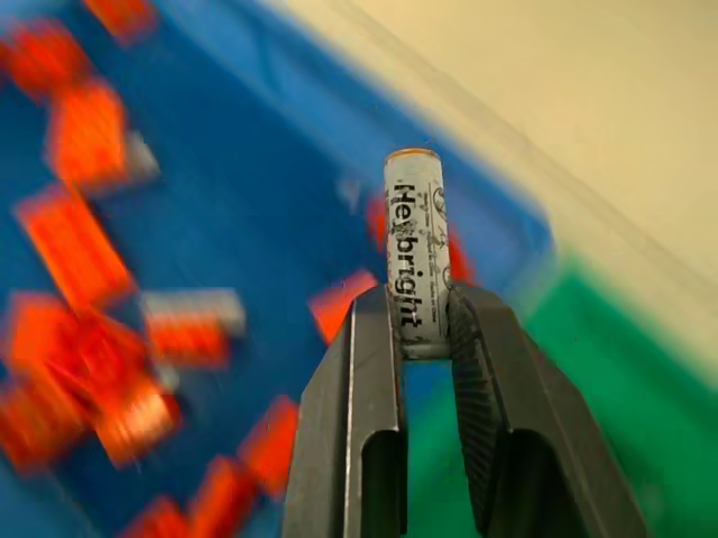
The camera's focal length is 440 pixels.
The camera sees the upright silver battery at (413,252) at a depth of 99 millimetres.
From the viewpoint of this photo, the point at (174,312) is 210 millimetres away.
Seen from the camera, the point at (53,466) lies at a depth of 182 millimetres.
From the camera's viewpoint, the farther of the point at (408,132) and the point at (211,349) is the point at (408,132).
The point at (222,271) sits 220 millimetres from the camera.
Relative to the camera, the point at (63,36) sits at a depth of 262 millimetres.
